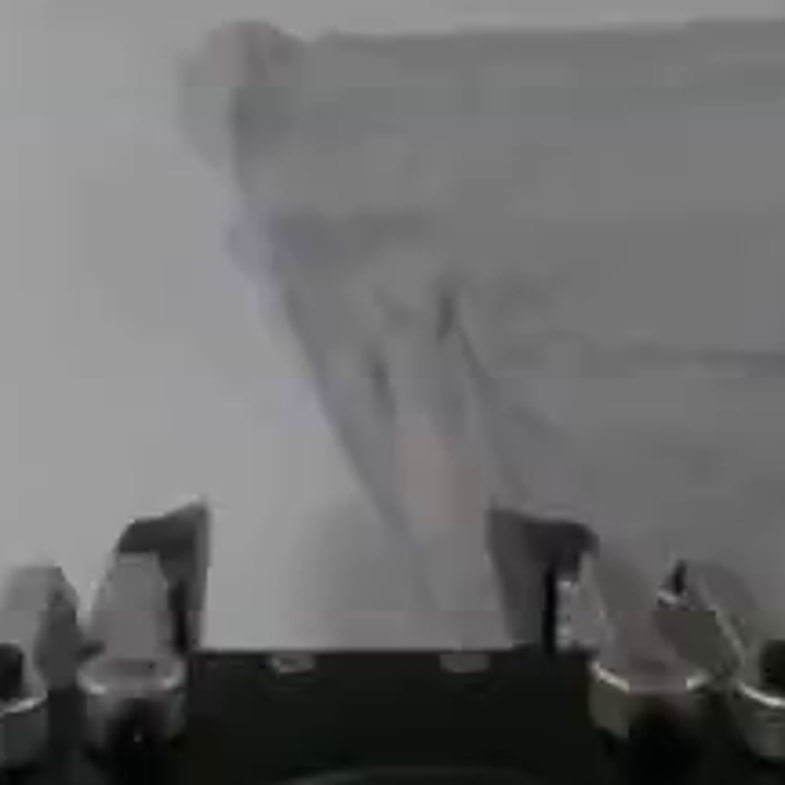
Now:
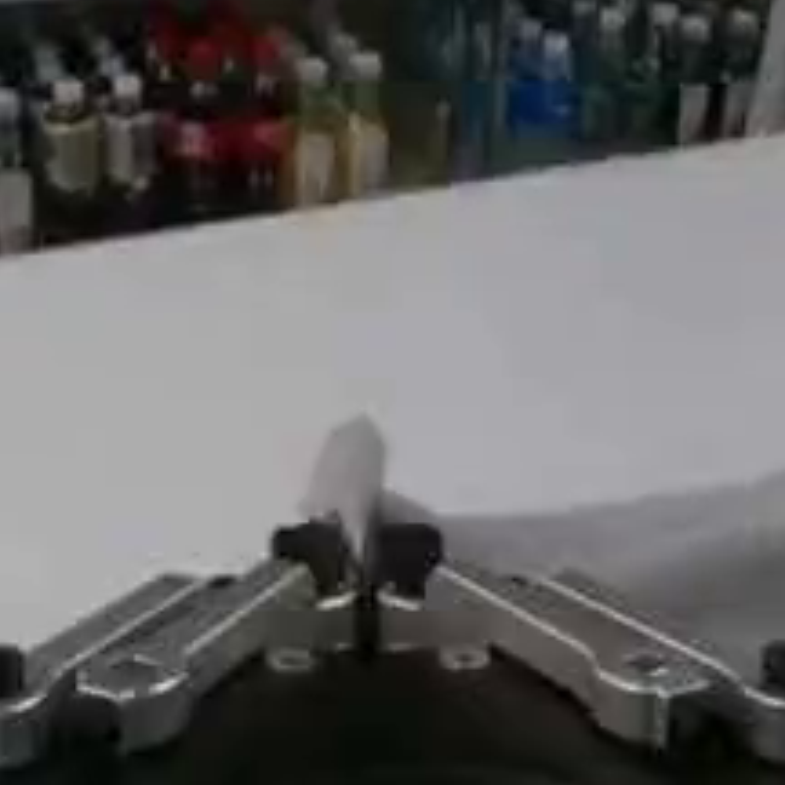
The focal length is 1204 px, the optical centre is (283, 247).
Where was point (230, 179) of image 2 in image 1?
out of view
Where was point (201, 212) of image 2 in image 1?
out of view
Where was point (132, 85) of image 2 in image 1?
out of view
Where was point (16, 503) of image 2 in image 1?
out of view
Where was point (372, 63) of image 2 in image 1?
out of view
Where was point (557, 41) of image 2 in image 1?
out of view
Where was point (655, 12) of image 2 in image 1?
out of view
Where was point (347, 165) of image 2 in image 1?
out of view
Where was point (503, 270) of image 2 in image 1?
out of view
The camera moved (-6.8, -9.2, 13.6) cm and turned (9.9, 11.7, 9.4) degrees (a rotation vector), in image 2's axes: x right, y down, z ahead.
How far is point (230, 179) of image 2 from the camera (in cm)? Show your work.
Same point in image 1: out of view, so can't triangulate
Depth by eye ≈ 141.4 cm
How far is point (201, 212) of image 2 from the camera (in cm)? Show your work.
Same point in image 1: out of view, so can't triangulate
Depth by eye ≈ 140.4 cm
